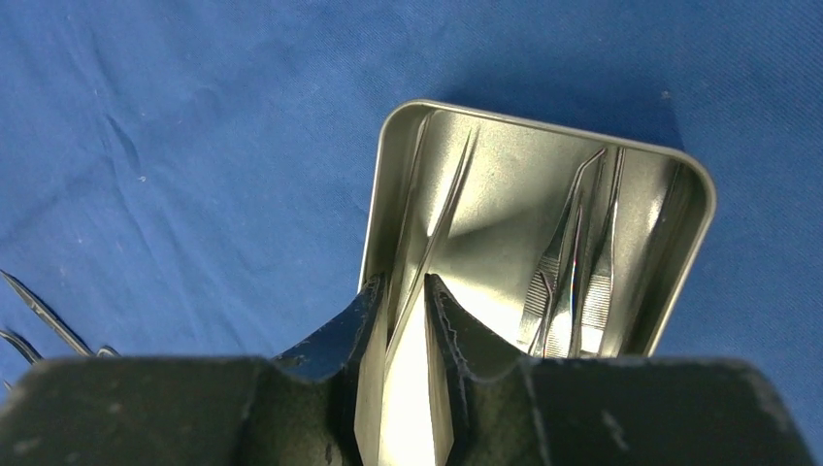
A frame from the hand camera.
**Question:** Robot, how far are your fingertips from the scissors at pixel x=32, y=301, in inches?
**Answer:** Approximately 12.6 in.

